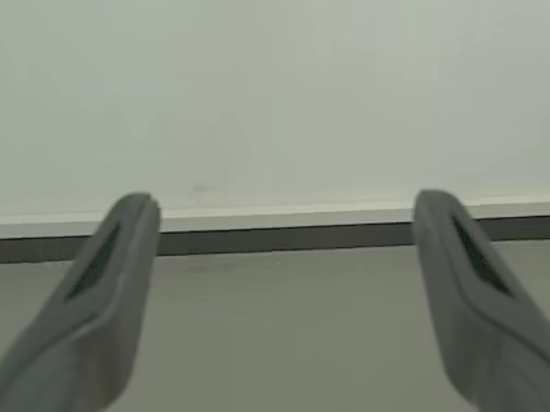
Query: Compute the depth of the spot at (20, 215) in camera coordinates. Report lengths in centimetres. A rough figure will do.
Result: 77 cm
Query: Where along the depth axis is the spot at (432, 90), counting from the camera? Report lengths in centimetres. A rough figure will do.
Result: 72 cm
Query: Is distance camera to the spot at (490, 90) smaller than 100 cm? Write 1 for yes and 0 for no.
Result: 1
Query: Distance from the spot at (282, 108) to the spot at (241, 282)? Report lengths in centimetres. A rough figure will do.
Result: 23 cm
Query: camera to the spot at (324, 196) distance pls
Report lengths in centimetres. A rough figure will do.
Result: 80 cm
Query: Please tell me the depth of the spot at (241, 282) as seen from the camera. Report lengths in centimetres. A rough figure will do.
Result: 79 cm
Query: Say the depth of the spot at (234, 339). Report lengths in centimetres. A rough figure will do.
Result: 72 cm
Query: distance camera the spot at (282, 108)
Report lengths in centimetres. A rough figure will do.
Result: 71 cm
